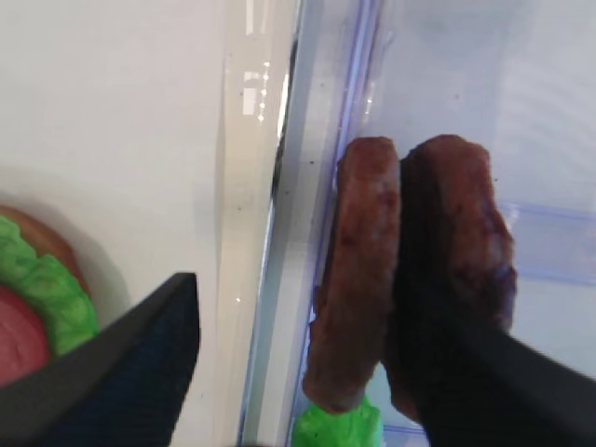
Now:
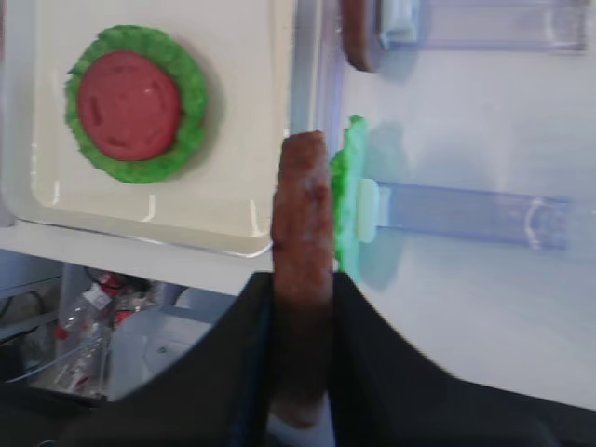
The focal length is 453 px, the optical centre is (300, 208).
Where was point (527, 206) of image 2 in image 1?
out of view
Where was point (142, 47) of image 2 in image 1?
out of view
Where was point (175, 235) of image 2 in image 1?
out of view
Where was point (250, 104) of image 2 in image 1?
hidden
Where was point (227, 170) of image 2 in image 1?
hidden
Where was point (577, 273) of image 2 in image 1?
out of view
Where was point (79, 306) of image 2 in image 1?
out of view
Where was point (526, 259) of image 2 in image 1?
out of view
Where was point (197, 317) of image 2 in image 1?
hidden
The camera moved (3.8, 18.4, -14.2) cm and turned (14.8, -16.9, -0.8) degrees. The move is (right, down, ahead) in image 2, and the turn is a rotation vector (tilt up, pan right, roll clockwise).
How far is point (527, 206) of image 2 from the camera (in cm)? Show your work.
Match in image 1: out of view, so can't triangulate
Depth: about 29.6 cm
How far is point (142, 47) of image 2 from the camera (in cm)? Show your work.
Match in image 1: out of view, so can't triangulate
Depth: about 34.4 cm
